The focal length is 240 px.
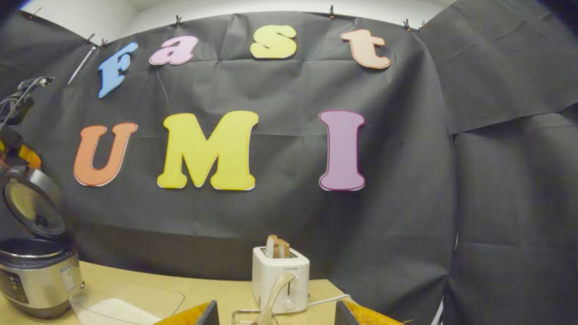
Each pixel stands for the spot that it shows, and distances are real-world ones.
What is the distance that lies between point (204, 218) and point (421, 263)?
29.43 inches

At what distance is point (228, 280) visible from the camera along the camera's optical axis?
0.685 m

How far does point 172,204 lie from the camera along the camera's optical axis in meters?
0.726

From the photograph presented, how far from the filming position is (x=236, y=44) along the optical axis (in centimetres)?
92.6

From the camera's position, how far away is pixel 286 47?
920 mm

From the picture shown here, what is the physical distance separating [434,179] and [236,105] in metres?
0.735

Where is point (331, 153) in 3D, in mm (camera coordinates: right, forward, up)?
(133, 769, 36)

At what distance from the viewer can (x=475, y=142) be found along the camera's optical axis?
0.643 metres

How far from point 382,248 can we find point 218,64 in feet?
3.208

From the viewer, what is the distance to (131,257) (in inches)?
26.19

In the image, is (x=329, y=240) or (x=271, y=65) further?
(x=271, y=65)

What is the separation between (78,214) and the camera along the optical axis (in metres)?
0.650

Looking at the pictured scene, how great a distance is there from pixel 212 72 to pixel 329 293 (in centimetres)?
97.2

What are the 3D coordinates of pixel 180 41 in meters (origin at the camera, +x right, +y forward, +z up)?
(-0.493, 0.964, 0.707)

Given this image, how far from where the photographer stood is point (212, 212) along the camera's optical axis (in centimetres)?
72.5

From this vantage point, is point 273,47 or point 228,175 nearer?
point 228,175

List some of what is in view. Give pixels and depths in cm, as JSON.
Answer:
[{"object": "toaster", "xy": [265, 273], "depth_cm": 47.8}]
